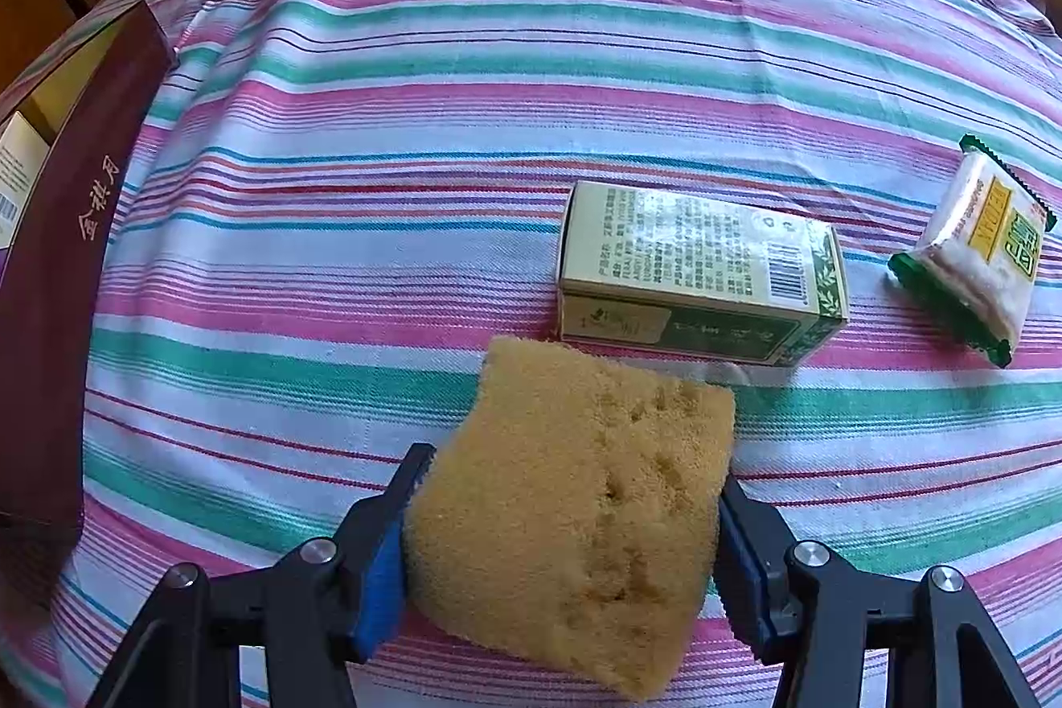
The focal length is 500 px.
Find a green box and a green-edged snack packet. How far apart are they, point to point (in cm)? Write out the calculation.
Green box: at (695, 269), depth: about 10.6 cm
Green-edged snack packet: at (976, 253), depth: about 12.3 cm
Difference in the image plane: about 11.2 cm
Depth difference = 12.3 - 10.6 = 1.7 cm
Straight-line distance = sqrt(difference in the image plane^2 + depth difference^2) = sqrt(11.2^2 + 1.7^2) = 11.3 cm
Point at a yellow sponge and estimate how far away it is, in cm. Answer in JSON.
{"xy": [582, 503], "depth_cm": 8.6}
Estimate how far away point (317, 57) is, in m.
0.181
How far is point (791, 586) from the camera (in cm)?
6.7
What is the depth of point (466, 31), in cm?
18.5
